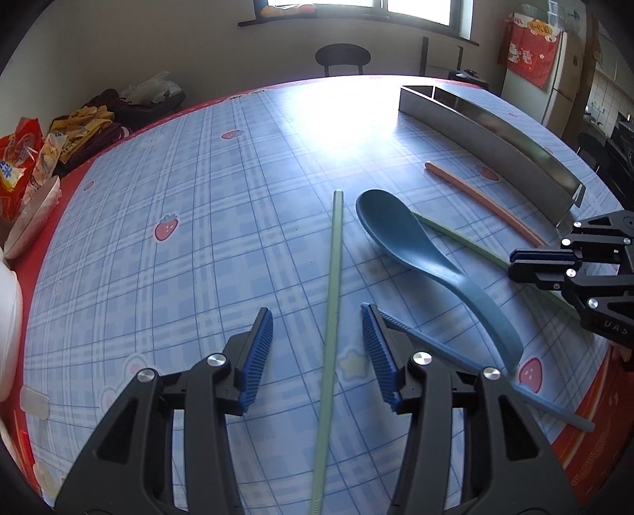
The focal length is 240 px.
The camera sees the checked tablecloth at 237,197 at a depth of 8 inches.
The actual distance between the checked tablecloth at 237,197 and the surface at 377,391 is close to 7 inches.
In camera coordinates, the surface at 142,281 has a depth of 6 inches.
The straight-line distance between the surface at 142,281 and the surface at 108,266 is 2 inches.
When the surface at 287,123 and the surface at 191,181 are compared by camera distance, the farther is the surface at 287,123.
The surface at 108,266 appears at a camera distance of 6 inches.
